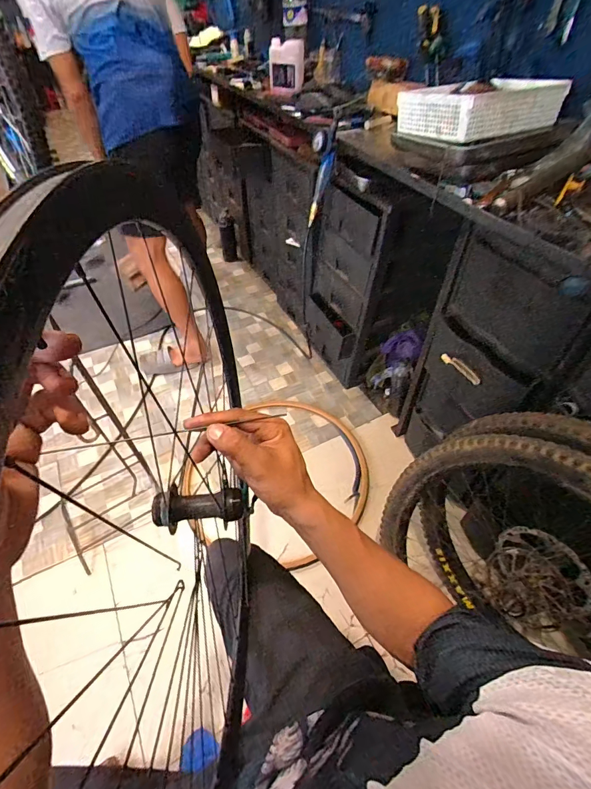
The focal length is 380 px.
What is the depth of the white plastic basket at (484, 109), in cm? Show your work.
Edge pixels: (396, 119), (567, 95)
Actual size ≈ 42.7 cm
Apparent size = √((567 − 396)² + (119 − 95)²) = 173 px
Distance from the camera = focal length × actual size ÷ apparent size = 380 × 42.7 ÷ 173 = 93.8 cm
